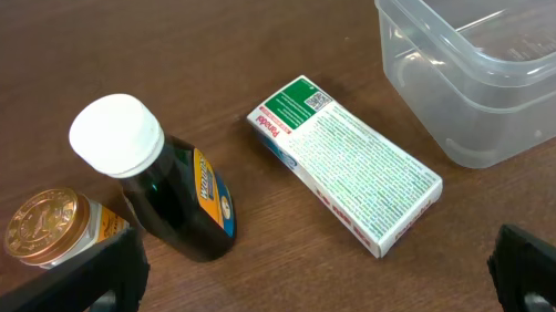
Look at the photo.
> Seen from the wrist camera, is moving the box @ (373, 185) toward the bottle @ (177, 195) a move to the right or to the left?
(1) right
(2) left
2
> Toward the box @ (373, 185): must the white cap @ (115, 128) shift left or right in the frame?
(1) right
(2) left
1
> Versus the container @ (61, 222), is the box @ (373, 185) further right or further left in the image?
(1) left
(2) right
2
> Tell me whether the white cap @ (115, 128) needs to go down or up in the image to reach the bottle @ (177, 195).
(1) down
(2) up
1
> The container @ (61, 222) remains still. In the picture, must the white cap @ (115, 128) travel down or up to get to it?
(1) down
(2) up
1
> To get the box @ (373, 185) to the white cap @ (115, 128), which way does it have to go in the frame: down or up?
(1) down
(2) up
2
